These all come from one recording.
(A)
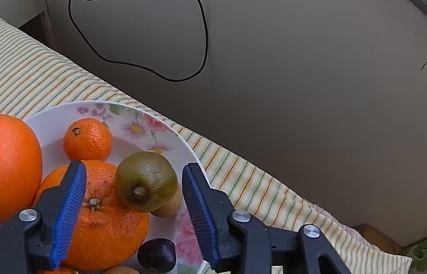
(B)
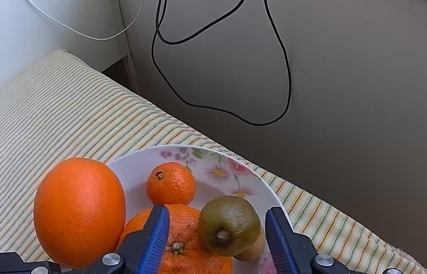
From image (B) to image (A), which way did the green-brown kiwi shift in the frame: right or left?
left
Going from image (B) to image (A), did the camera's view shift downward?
yes
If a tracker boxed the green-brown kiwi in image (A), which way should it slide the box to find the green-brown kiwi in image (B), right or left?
right
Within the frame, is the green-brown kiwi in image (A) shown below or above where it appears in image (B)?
above
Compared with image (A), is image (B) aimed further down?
no
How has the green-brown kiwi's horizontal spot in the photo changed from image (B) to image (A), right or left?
left
